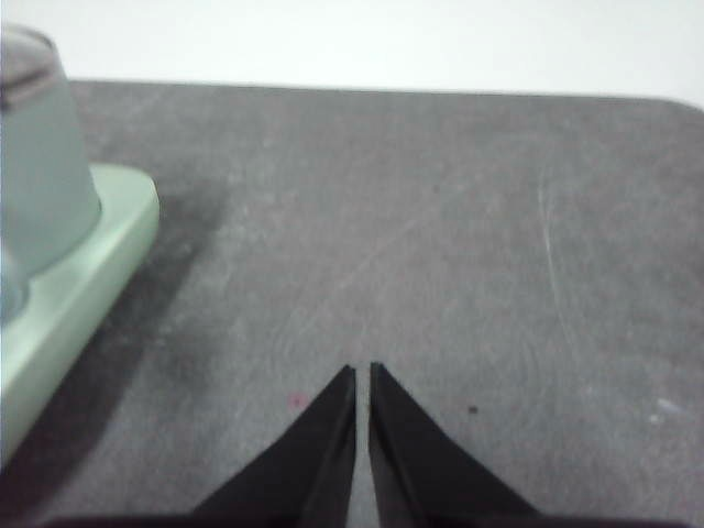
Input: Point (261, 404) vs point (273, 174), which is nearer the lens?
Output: point (261, 404)
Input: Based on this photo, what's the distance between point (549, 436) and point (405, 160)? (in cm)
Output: approximately 32 centimetres
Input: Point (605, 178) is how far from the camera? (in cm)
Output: approximately 47 centimetres
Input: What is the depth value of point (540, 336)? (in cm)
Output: approximately 30 centimetres
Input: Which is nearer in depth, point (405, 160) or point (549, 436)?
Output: point (549, 436)
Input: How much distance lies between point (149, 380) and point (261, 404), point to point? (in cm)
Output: approximately 6 centimetres
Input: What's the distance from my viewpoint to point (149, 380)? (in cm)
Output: approximately 26 centimetres
